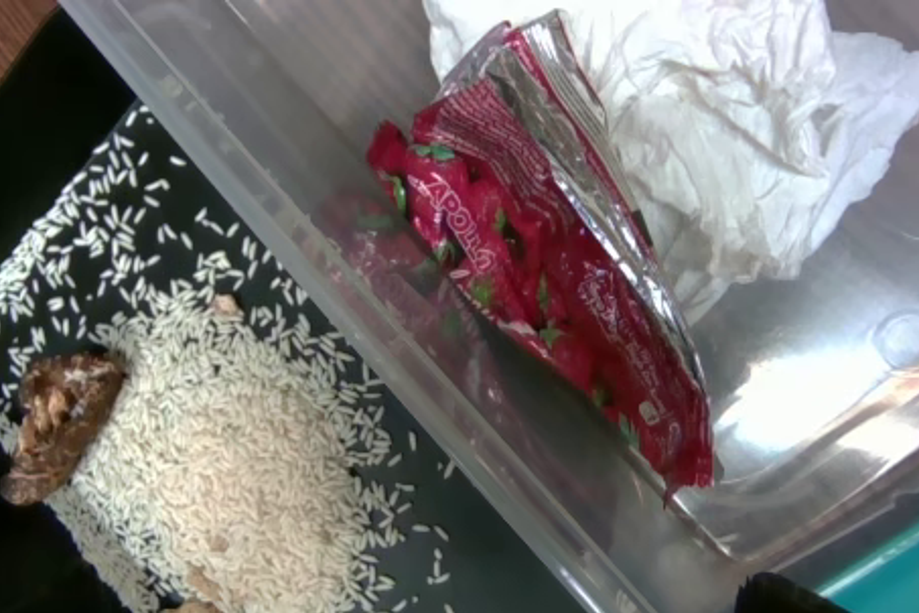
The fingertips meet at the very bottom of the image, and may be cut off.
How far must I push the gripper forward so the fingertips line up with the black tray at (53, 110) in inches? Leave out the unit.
6.8

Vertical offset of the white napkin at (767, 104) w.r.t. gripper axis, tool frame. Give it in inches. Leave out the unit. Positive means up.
2.3

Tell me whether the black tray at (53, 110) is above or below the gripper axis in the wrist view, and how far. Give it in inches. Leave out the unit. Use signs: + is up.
2.1

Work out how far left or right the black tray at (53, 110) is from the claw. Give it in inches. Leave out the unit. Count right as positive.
-5.1

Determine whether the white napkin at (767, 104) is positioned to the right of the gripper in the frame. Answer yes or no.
yes

